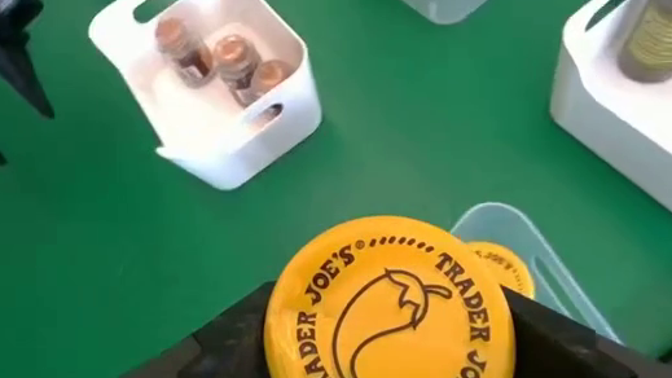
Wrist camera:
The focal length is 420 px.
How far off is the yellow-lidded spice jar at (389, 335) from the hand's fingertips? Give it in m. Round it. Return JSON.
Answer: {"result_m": 0.03}
